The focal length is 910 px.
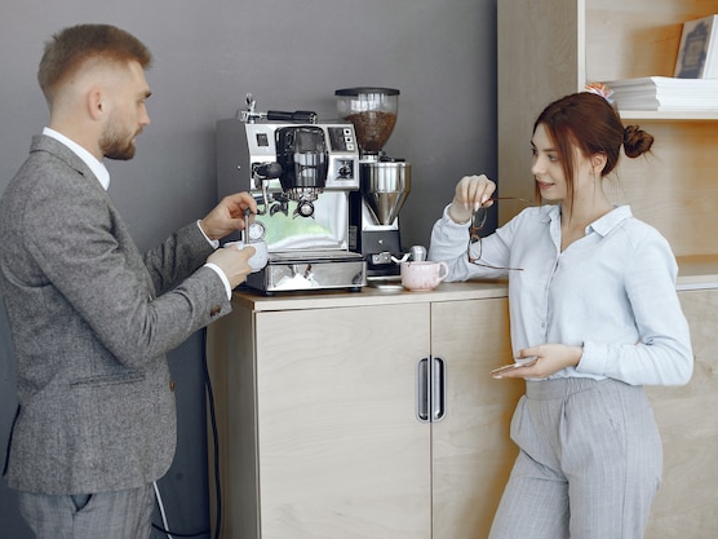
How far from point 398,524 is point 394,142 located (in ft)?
3.77

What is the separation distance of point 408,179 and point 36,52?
40.1 inches

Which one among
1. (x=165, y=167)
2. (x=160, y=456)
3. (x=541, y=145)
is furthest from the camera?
(x=165, y=167)

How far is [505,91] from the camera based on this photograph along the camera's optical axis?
2777mm

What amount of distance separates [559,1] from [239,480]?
4.97 ft

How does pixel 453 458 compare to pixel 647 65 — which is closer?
pixel 453 458

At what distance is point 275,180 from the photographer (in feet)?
7.05

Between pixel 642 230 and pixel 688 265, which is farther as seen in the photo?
pixel 688 265

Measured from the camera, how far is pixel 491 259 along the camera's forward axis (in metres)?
2.33

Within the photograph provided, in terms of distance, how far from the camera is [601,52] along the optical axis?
111 inches

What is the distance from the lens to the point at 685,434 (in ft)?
8.06

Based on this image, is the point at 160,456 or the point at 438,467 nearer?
the point at 160,456

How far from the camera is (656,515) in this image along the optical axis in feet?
8.05

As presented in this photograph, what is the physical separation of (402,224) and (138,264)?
1.14 meters

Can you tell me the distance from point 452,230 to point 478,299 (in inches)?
7.8

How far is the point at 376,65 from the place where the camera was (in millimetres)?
2723

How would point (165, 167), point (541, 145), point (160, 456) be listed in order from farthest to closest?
point (165, 167)
point (541, 145)
point (160, 456)

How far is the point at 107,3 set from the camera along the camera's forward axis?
7.95ft

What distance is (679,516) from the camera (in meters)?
2.48

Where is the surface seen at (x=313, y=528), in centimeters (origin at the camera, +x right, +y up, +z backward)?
(-11, -60, -211)

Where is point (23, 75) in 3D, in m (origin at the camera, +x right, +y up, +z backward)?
(-0.87, 0.50, -2.36)

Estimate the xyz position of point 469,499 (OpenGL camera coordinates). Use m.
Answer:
(0.28, -0.57, -2.28)

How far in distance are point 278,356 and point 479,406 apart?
0.55 m
